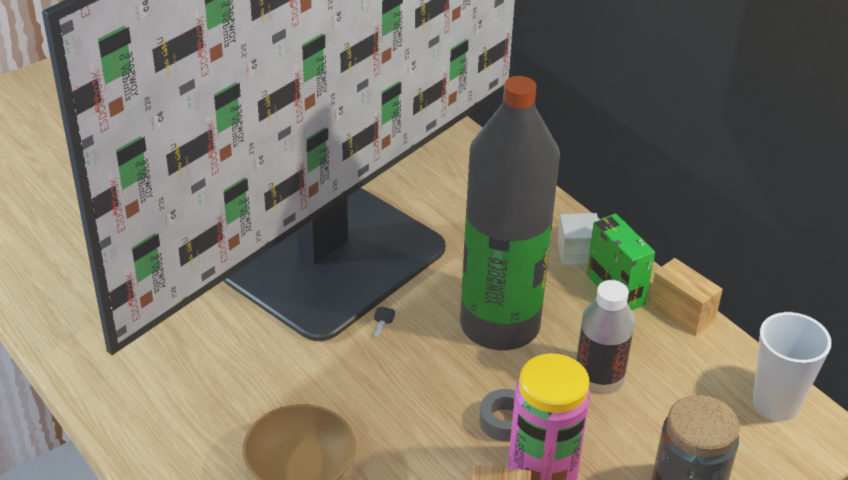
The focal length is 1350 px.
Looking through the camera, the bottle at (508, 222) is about 4 ft away.
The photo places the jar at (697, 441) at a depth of 4 ft.
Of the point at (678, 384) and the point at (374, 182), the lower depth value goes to the point at (678, 384).
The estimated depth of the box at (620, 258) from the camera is 5 ft.
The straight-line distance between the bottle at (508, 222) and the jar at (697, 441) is 1 ft.
